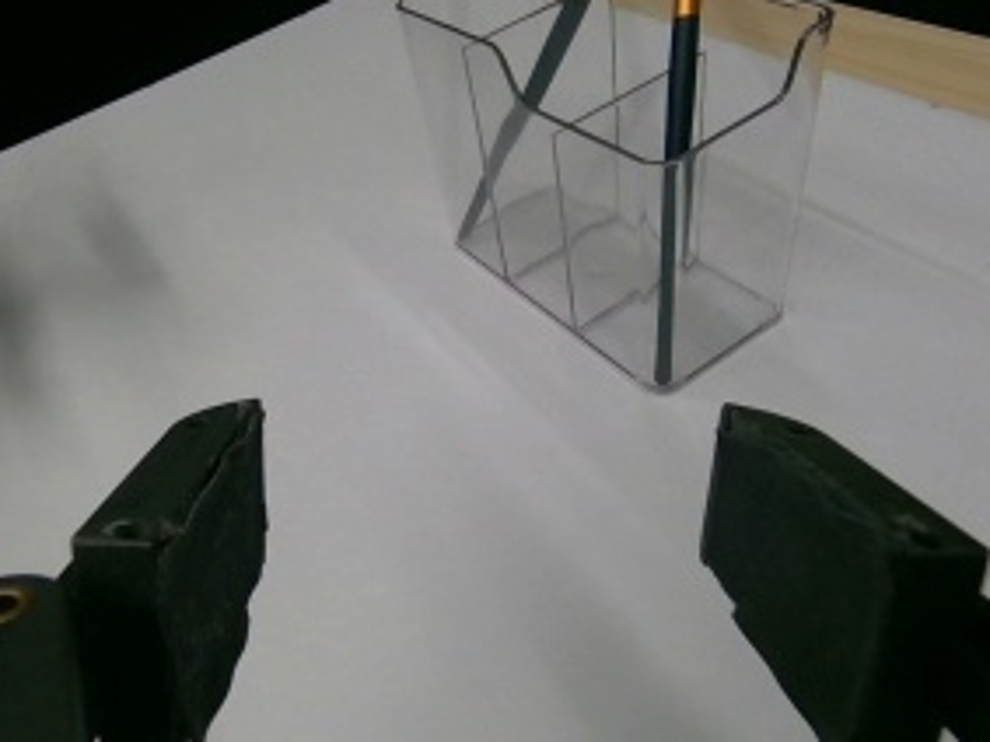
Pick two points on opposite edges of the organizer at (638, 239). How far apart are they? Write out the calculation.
Physical size: about 12.9 cm
Opposite edges: (442, 183), (802, 183)
Size in pixels = 802 - 442 = 360 px
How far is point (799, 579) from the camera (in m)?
0.08
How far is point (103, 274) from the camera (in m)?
0.38
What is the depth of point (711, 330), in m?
0.24
